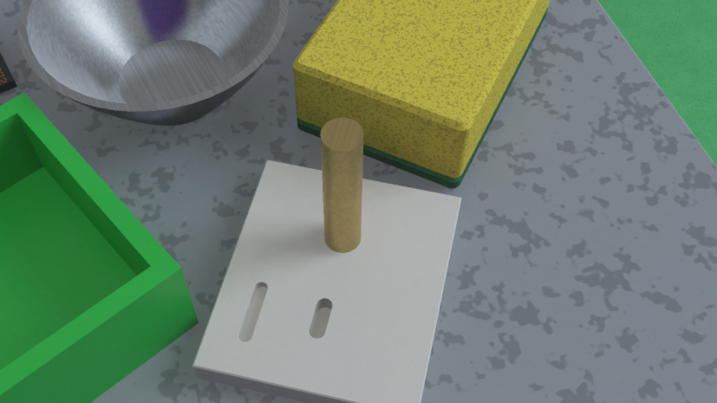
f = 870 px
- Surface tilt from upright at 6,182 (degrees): 1
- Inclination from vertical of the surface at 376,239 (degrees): 90
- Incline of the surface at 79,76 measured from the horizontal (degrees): 56
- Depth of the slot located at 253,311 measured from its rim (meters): 0.003
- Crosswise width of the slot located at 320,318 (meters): 0.006
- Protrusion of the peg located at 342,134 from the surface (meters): 0.060
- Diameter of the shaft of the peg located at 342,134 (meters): 0.013
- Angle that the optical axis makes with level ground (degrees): 56
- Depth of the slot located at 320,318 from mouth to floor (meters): 0.007
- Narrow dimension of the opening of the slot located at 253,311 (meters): 0.005
